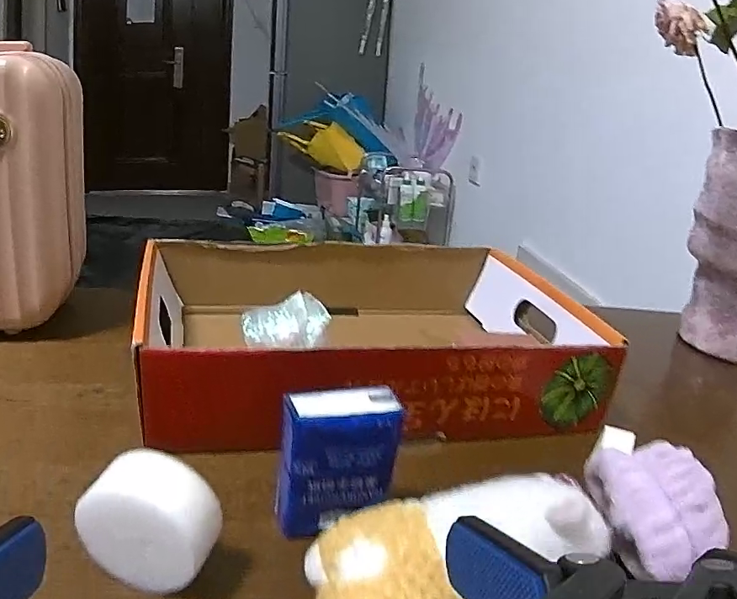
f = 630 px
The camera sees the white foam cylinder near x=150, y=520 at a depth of 23.1 cm.
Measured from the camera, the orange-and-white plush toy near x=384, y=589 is 20.5 cm away.
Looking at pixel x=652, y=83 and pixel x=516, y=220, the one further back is pixel x=516, y=220.
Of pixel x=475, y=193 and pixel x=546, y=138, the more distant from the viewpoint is pixel x=475, y=193.
